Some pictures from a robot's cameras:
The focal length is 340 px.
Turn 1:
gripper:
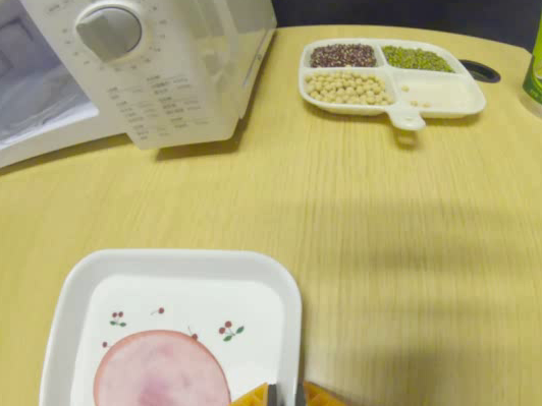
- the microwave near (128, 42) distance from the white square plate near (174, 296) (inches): 6.7
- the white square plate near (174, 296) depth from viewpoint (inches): 6.7
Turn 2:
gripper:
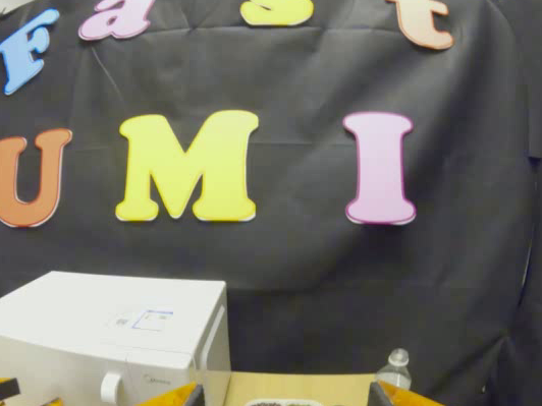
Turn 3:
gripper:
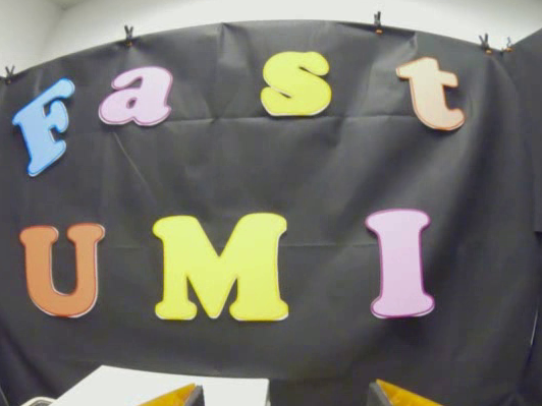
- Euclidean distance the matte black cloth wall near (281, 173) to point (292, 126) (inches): 5.7
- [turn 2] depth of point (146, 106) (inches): 29.6
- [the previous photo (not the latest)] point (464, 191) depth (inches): 27.3
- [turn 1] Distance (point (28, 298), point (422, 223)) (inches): 11.6
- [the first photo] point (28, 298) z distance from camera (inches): 7.7
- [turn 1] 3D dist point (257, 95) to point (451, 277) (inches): 9.4
